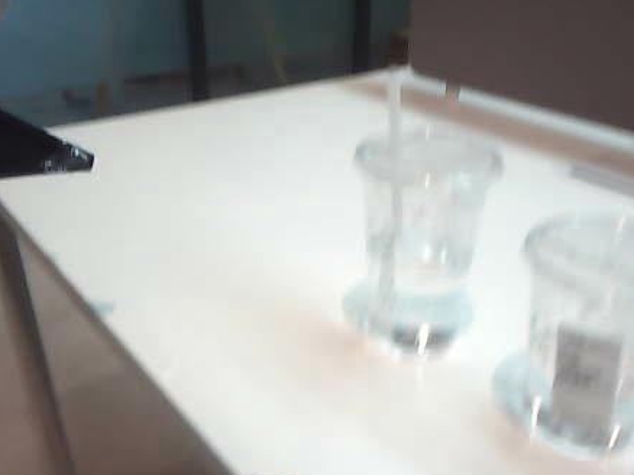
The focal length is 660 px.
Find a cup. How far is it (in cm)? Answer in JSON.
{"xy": [429, 178], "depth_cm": 39.3}
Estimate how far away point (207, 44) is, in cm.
320.5
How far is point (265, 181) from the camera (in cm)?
75.4
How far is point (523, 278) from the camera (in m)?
0.571
